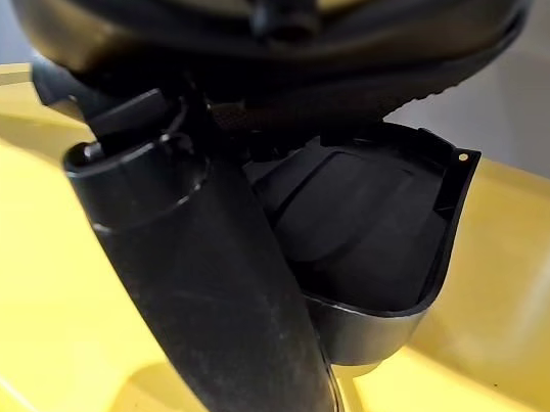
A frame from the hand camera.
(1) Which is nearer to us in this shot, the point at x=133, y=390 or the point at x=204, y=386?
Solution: The point at x=204, y=386
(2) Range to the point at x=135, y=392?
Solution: 0.116 m
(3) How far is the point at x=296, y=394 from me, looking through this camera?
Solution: 0.070 m
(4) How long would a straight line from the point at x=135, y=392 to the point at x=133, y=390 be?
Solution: 0.001 m
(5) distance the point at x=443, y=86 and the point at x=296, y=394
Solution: 0.073 m
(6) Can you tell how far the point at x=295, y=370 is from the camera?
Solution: 0.068 m
